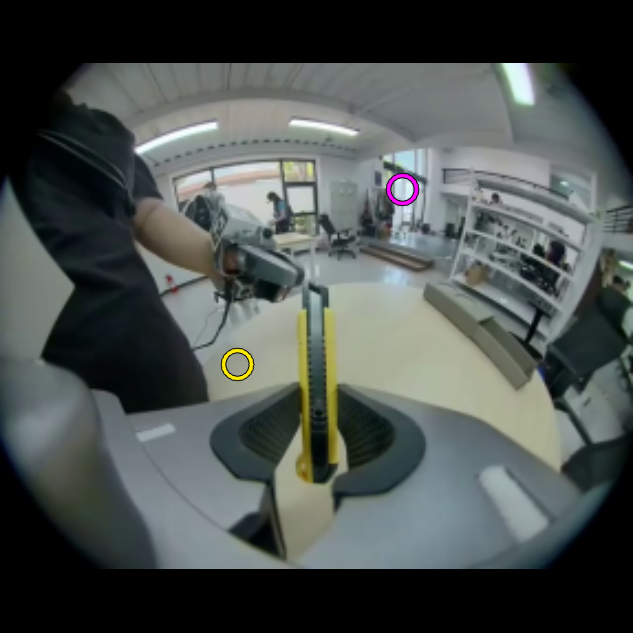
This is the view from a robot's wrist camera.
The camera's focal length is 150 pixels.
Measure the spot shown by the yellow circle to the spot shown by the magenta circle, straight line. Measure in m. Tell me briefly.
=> Roughly 7.37 metres in a straight line.
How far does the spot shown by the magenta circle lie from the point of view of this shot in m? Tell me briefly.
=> About 4.42 metres.
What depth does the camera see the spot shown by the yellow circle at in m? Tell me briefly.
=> 0.34 metres from the camera.
